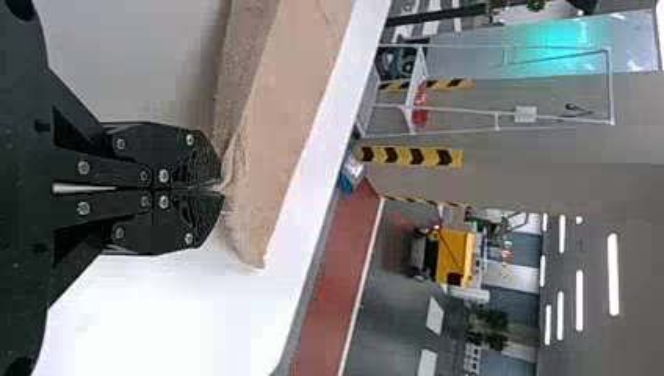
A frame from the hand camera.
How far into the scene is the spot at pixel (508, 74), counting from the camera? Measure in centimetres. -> 239.1 centimetres
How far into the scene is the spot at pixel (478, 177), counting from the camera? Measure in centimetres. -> 238.2 centimetres
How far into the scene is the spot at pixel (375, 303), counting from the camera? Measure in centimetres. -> 347.9 centimetres
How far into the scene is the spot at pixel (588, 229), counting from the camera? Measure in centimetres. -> 698.5 centimetres
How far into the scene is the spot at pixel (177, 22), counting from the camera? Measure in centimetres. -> 33.2 centimetres
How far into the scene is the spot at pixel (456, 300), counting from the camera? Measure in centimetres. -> 966.0 centimetres
